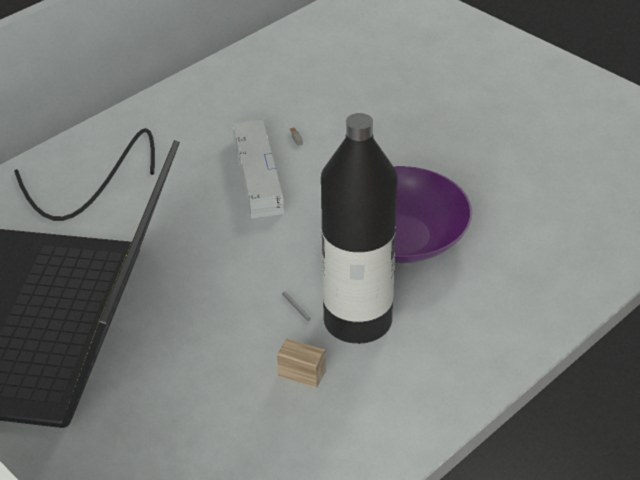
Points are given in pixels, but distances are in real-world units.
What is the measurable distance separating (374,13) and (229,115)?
0.379m

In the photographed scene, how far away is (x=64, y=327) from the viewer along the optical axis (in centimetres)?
146.7

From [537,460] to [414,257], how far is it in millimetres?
987

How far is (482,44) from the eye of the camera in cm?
195.7

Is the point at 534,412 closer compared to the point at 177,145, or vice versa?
the point at 177,145

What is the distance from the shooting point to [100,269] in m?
1.545

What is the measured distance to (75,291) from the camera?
1514 millimetres

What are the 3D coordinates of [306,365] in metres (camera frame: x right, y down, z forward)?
(-0.016, 0.149, 1.380)

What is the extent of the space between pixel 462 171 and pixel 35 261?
2.036 feet

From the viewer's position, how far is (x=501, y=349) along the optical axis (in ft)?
4.740

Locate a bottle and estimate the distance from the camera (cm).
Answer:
[358, 236], 133.5 cm

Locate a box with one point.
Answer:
[258, 169]

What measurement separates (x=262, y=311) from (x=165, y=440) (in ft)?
0.760

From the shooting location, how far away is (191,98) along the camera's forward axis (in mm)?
1854

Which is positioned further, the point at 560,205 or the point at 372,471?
the point at 560,205

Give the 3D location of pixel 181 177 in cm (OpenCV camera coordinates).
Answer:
(-20.3, -9.1, 170.6)

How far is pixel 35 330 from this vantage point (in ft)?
4.802

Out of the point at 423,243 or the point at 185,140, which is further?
the point at 185,140

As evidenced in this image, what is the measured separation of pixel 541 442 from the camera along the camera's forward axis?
2373 millimetres
